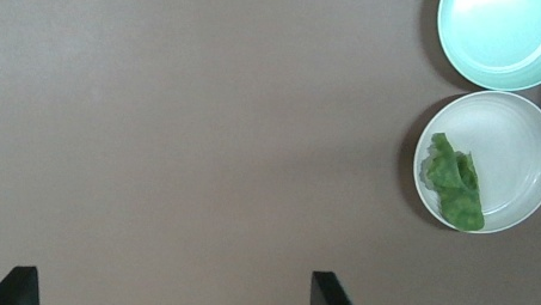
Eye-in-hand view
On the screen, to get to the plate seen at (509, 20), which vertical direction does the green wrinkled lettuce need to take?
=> up
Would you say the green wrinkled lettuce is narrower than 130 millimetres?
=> Yes.
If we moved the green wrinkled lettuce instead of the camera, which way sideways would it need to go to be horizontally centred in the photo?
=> left
